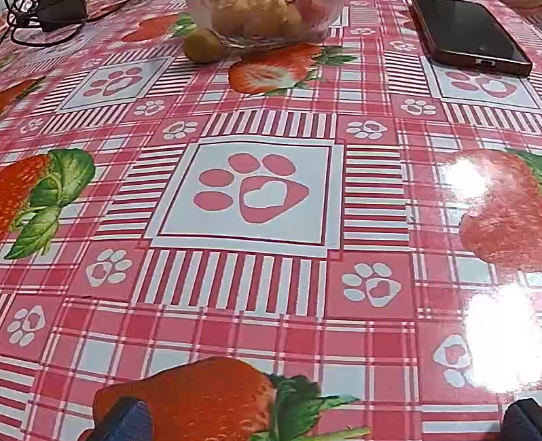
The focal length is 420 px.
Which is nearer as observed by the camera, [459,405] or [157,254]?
[459,405]

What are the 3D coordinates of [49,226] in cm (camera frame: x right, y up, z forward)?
(-10.5, 0.0, 17.8)

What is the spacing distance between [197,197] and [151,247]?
0.030 m

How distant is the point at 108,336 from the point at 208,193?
0.074 m

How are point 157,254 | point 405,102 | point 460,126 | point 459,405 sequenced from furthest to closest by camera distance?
point 405,102 → point 460,126 → point 157,254 → point 459,405

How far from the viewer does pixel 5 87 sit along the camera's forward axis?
1.106 ft

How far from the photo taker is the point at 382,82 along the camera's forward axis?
0.785 feet

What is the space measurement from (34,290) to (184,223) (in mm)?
69

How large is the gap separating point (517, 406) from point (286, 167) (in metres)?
0.133

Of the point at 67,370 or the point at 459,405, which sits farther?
the point at 67,370

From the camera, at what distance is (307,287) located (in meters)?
0.138

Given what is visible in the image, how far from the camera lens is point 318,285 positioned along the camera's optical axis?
5.45 inches

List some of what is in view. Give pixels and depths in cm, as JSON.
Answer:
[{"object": "strawberry-print tablecloth", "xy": [253, 252], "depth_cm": 15.1}, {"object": "phone", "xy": [467, 34], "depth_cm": 27.6}]

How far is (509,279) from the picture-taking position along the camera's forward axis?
0.131 m

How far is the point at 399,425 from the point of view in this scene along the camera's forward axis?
10.1 centimetres

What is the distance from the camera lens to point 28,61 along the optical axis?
0.380 meters

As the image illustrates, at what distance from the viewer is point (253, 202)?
6.73 inches

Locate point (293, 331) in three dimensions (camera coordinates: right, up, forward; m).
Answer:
(0.007, -0.034, 0.127)
